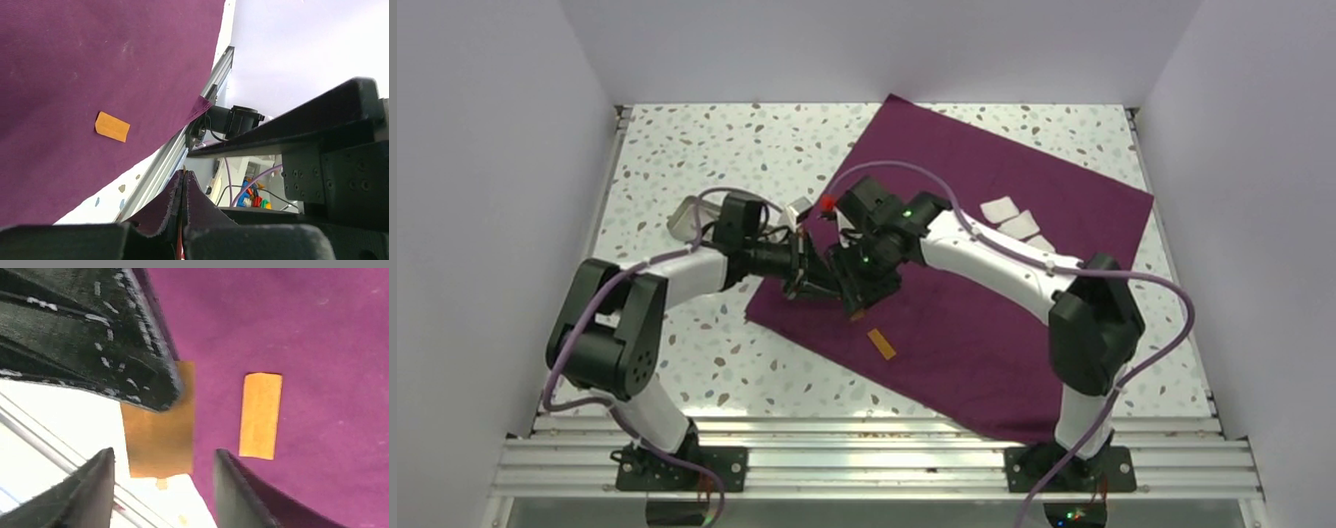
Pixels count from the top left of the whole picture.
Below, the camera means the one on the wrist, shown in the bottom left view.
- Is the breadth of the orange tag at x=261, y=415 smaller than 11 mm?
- No.
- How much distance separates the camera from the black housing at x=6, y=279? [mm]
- 89 mm.
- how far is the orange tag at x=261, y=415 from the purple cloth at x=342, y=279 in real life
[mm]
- 87 mm.
